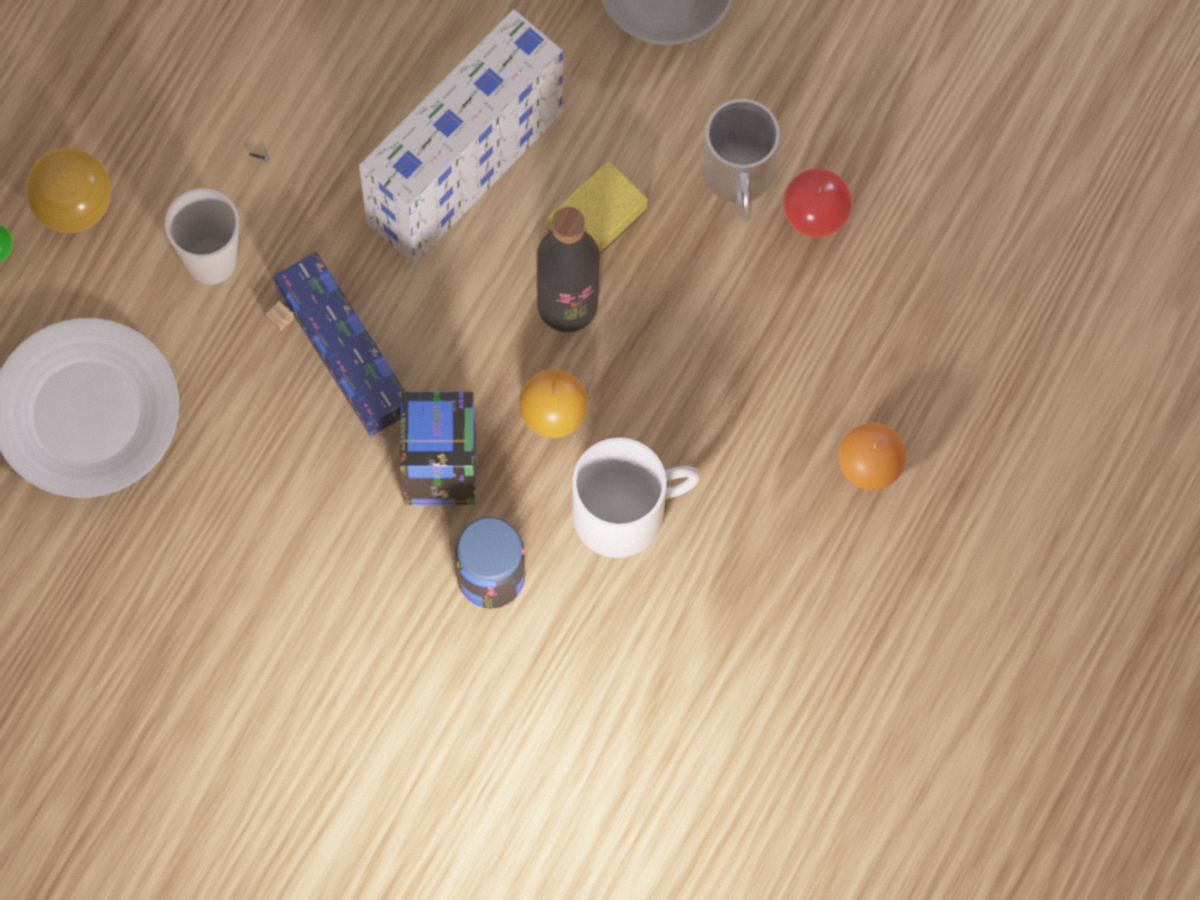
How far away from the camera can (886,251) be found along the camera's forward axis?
159.62 inches

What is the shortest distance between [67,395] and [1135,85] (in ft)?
3.608

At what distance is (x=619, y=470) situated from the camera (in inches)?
156.52

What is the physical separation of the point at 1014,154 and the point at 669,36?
1.187 ft

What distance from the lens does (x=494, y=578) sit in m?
3.844

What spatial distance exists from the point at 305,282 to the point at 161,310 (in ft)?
0.485

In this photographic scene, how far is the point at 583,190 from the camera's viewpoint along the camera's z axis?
4033 mm

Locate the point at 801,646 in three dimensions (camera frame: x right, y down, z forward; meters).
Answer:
(0.192, 0.187, 3.936)

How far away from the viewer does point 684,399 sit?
4007mm

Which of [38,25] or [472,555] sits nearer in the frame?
[472,555]

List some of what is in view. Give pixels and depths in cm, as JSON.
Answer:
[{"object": "mug", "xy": [740, 152], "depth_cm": 407.9}, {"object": "box", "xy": [341, 342], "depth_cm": 398.2}]

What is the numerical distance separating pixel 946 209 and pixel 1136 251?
191 mm

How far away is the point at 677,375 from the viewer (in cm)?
401.4

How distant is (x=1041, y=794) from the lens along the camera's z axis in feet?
12.783

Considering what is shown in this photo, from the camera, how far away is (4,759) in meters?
3.895

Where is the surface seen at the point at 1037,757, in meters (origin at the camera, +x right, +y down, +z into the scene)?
(0.414, 0.291, 3.907)
